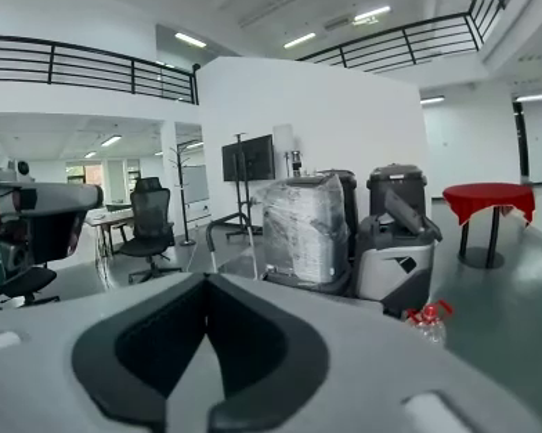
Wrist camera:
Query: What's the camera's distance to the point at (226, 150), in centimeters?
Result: Approx. 359.2 centimeters.
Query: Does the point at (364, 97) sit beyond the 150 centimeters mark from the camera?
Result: Yes.
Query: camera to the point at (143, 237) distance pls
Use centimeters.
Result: Approx. 214.9 centimeters.
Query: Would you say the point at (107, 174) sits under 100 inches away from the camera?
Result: No.
